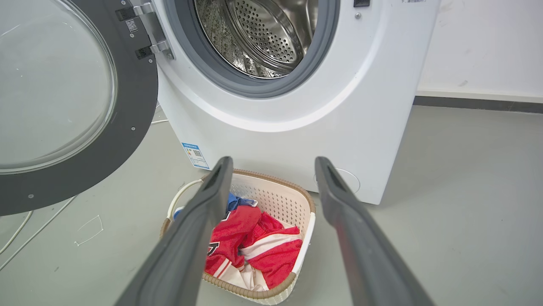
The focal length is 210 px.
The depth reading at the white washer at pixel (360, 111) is 15.4 inches.
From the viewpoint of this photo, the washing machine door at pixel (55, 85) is 14.0 inches away.
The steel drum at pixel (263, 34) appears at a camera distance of 29.6 inches.
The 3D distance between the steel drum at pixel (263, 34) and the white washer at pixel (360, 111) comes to 21.1 inches.
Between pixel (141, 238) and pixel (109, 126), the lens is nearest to pixel (109, 126).
